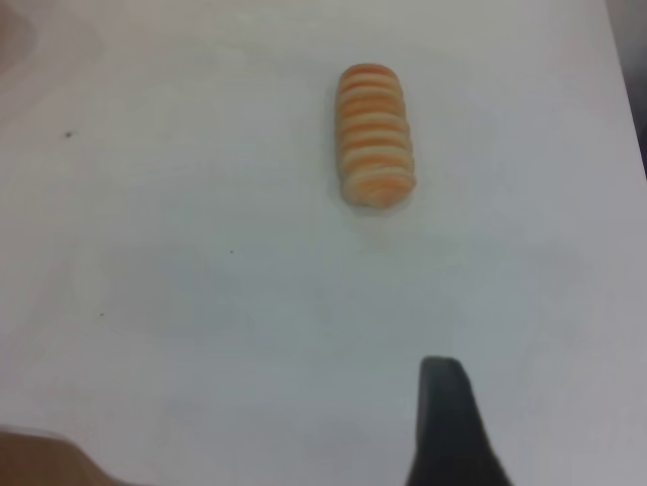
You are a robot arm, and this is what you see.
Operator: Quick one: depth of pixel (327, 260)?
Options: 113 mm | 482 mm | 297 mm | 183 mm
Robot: 482 mm
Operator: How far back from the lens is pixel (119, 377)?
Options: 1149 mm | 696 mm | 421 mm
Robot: 421 mm
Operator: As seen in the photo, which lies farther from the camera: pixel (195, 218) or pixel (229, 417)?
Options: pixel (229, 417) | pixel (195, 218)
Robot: pixel (195, 218)
